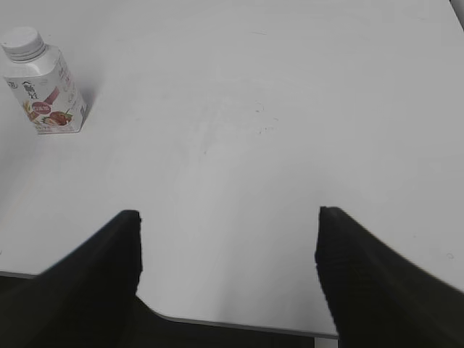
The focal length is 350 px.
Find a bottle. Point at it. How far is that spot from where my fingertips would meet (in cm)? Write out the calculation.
Where the fingertips would meet: at (230, 235), depth ~ 12.1 cm
Bottle: at (46, 86), depth ~ 37.8 cm
Forward = object depth - fingertip depth = 37.8 - 12.1 = 25.7 cm
Right of the fingertips ~ -19.6 cm
Down from the fingertips ~ -10.4 cm
Distance = sqrt(forward**2 + right**2 + down**2) = sqrt(25.7**2 + (-19.6)**2 + (-10.4)**2) = 34.0 cm
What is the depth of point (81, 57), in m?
0.528
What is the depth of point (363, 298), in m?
0.086
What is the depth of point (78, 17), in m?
0.589
